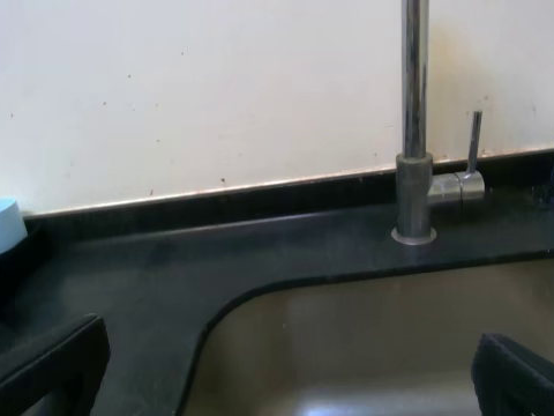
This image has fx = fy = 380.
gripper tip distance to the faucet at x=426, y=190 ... 333 mm
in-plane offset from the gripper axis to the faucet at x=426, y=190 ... 136 mm to the right and 90 mm down
